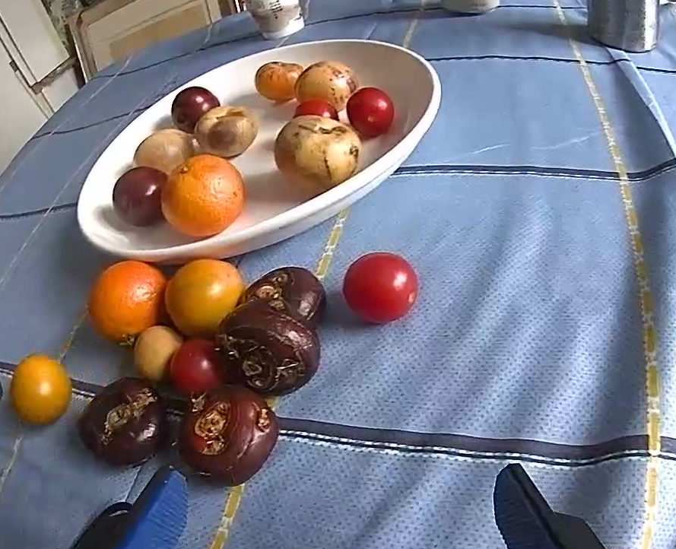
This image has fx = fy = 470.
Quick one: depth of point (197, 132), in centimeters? Roughly 30.9 cm.
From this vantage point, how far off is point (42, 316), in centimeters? Roughly 28.8 cm.
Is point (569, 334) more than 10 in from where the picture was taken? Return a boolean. False
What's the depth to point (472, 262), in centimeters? Roughly 21.7 cm.
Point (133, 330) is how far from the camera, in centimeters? Roughly 21.5 cm.
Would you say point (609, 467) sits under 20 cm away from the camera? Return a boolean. True
